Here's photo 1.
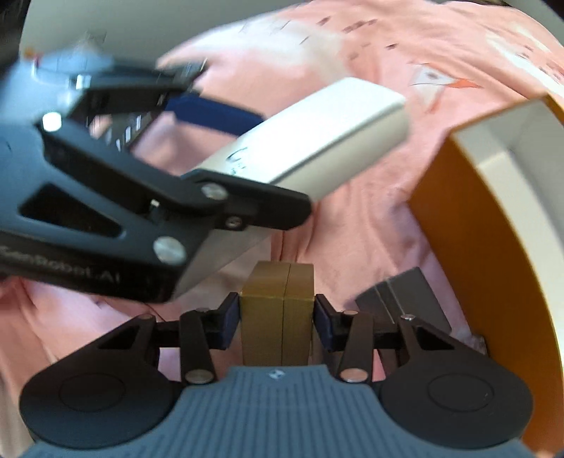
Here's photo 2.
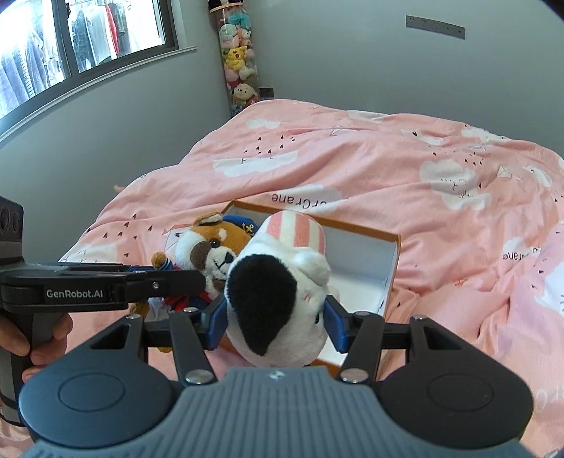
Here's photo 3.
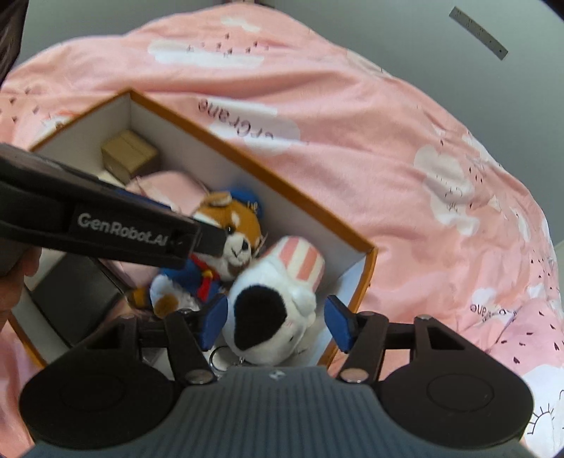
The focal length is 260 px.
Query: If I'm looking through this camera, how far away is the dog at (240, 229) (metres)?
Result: roughly 0.212 m
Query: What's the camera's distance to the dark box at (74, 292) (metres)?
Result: roughly 0.180 m
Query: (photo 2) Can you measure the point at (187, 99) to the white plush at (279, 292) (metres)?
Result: roughly 1.899 m
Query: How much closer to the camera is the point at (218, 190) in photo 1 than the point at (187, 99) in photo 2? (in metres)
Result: 1.538 m
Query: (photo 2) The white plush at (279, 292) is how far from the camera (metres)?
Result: roughly 0.117 m
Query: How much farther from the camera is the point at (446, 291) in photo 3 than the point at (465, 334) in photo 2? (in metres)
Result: 0.098 m
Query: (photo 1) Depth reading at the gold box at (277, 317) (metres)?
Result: roughly 0.122 m
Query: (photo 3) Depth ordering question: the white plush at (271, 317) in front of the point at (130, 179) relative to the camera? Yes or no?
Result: yes
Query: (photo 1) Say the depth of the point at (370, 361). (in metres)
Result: roughly 0.063 m
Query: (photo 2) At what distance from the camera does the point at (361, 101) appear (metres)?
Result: roughly 1.687 m
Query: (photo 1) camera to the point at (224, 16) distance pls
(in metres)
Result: roughly 0.855 m
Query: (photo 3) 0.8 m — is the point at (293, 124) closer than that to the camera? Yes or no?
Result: yes
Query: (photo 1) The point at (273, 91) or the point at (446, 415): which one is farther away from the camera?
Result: the point at (273, 91)
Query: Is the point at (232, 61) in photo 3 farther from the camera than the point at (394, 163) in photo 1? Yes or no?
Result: yes
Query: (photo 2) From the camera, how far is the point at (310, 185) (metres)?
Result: roughly 0.558 m
